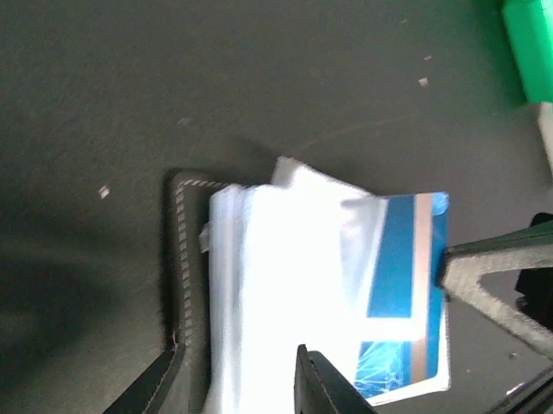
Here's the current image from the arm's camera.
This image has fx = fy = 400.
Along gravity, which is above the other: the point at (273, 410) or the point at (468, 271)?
point at (468, 271)
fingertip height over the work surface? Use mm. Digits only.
36
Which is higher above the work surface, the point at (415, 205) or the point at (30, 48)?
point at (415, 205)
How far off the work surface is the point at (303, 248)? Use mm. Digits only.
17
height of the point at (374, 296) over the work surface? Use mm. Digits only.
19
